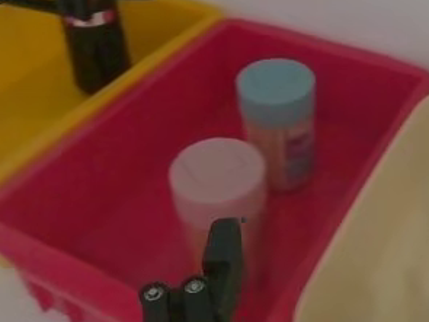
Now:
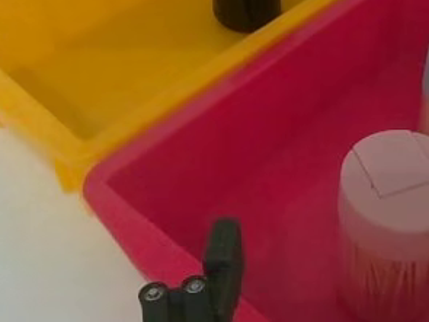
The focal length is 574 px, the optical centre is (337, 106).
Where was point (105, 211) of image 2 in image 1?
out of view
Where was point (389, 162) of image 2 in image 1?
[205, 160]
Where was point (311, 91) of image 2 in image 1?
[159, 129]
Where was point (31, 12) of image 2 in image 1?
out of view
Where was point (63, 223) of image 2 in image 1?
out of view
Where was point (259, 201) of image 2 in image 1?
[125, 223]
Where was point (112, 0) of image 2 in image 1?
out of view
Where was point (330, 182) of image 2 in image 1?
hidden
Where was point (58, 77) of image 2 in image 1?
out of view
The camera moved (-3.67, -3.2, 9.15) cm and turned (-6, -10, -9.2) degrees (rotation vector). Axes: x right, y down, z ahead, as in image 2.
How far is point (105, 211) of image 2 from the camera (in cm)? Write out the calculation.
Match in image 1: out of view, so can't triangulate
Depth ≈ 21.6 cm
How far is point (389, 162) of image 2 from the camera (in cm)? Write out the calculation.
Match in image 1: (205, 160)
Lens distortion: small
Without the rotation = (205, 160) rotated by (6, 10, 9.2) degrees = (305, 86)
Shift in x = 305 − 389 = -84 px
Pixels from centre = 305 − 337 = -32 px
Depth = (focal length × move right − pixels from centre × move ahead) / shift = (574 × (-3.67) − (-32) × 9.15) / (-84) = (-2106.58 − (-292.8)) / (-84) = -1813.78 / (-84) = 21.6 cm
